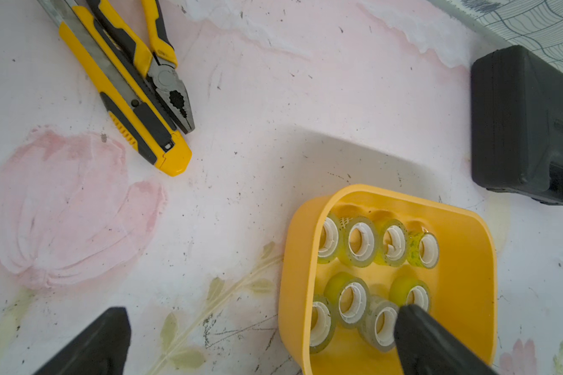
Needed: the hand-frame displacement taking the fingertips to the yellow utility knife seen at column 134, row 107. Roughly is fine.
4in left, 1in up, 6in forward
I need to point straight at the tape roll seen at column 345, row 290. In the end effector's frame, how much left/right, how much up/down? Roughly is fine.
3in right, 6in down
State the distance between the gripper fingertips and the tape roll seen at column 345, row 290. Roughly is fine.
9in
